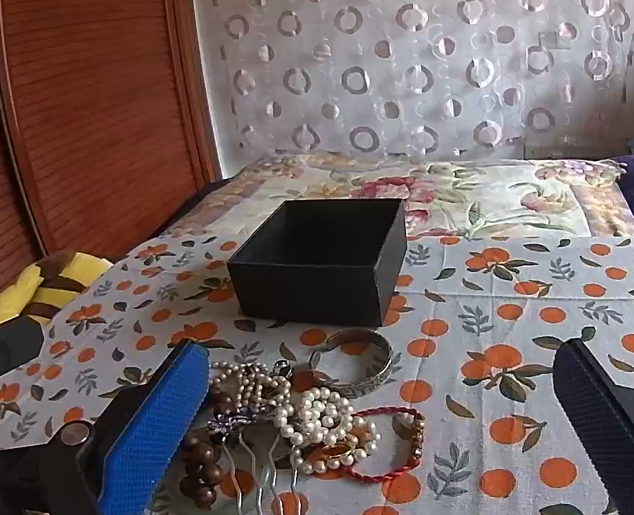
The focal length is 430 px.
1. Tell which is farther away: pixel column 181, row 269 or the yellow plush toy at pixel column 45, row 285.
The yellow plush toy at pixel column 45, row 285.
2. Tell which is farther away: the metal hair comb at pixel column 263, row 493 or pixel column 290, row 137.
Pixel column 290, row 137.
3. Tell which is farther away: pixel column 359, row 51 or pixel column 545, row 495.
Pixel column 359, row 51.
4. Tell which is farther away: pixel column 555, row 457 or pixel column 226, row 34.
Pixel column 226, row 34.
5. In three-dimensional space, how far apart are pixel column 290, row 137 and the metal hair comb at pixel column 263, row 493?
Around 2.273 m, point to point.
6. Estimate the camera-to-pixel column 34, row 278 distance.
The camera is 0.592 m from pixel column 34, row 278.
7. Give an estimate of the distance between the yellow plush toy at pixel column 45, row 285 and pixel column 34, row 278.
Just about 0.033 m.
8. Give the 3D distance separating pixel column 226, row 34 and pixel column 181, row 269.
That's roughly 2.113 m.
